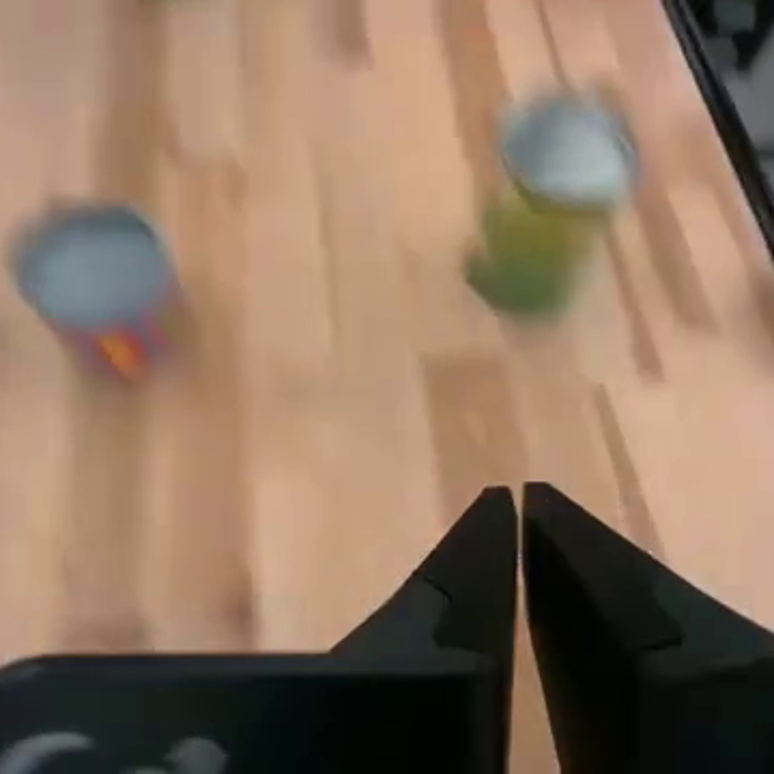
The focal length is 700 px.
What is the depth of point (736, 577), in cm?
33.5
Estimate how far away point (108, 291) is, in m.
0.29
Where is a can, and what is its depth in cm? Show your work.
Position in the image: (93, 269)
Edge pixels: (58, 330), (155, 233)
Size in pixels = √((155 - 58)² + (330 - 233)²) = 137 px
Actual size ≈ 5.8 cm
Distance = focal length · actual size / size in pixels = 700 · 5.8 / 137 = 29.6 cm
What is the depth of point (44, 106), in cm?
39.1
